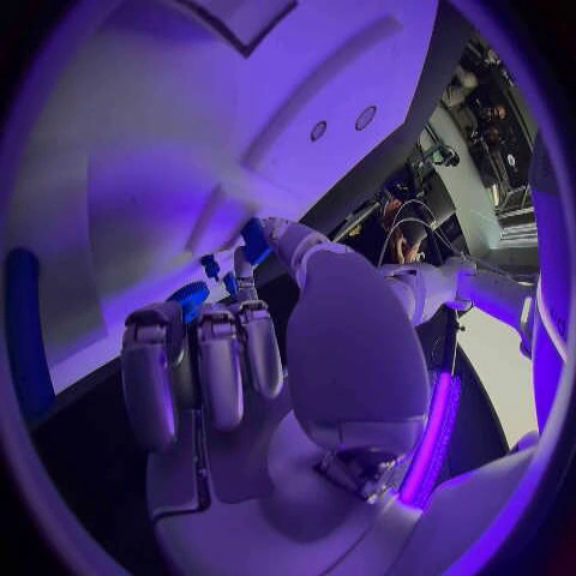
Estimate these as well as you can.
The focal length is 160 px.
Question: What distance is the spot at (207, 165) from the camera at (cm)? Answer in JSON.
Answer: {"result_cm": 6.4}

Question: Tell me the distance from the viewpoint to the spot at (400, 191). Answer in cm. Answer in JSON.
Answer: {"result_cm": 45.3}

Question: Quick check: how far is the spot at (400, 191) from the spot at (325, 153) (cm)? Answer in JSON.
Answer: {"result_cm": 55.0}

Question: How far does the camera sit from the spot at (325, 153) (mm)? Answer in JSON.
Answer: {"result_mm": 111}

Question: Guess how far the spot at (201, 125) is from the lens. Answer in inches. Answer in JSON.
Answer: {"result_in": 1.8}

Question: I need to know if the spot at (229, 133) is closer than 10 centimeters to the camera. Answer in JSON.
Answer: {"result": true}

